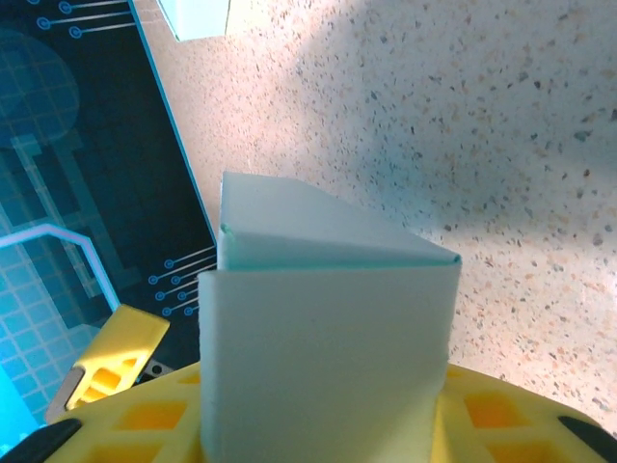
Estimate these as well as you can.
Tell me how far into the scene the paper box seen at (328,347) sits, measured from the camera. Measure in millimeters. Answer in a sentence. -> From the viewpoint of this photo, the paper box seen at (328,347) is 57 millimeters away.
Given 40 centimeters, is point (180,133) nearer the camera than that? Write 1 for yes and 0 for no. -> 0
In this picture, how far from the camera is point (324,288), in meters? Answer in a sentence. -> Seen from the camera, point (324,288) lies at a depth of 0.056 meters.
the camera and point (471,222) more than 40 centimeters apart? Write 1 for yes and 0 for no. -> 0
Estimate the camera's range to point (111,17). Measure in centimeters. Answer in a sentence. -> The distance from the camera to point (111,17) is 64.0 centimeters.
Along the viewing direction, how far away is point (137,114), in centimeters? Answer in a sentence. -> Relative to the camera, point (137,114) sits at a depth of 68.2 centimeters.
